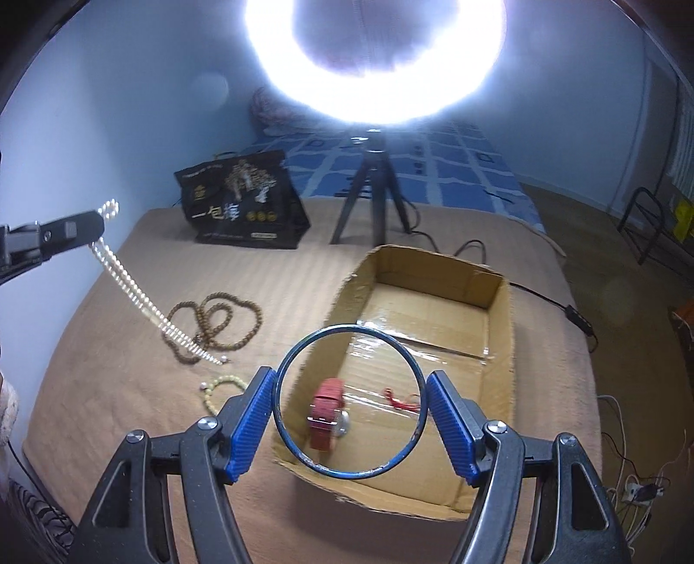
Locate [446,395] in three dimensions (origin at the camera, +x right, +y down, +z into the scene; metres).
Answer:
(0.037, 0.036, 0.093)

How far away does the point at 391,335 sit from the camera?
11.71 inches

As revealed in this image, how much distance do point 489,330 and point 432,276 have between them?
0.317 feet

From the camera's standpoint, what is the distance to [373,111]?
22.9 cm

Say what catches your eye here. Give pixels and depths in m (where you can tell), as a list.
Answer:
- red cord (395, 403)
- yellow-green bead bracelet (218, 388)
- blue bangle (277, 391)
- red-strapped watch (327, 412): 0.190 m
- bed (108, 412)
- open cardboard box (503, 347): 0.231 m

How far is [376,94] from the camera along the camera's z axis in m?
0.21

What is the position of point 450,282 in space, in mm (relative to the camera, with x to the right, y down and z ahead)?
(124, -23, 312)

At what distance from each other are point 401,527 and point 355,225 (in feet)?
1.43

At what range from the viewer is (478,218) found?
1.479 ft

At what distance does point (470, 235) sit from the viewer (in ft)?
1.37

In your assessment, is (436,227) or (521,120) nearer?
(436,227)

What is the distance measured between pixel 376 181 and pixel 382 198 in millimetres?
23

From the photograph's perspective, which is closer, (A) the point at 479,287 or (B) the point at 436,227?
(A) the point at 479,287

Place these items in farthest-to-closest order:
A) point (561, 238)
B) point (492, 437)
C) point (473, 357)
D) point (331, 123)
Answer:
point (561, 238), point (331, 123), point (473, 357), point (492, 437)

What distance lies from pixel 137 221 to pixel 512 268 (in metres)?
0.88

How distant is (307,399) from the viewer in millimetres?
223

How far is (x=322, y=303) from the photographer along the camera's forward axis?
0.34m

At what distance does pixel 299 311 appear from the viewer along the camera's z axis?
33.8cm
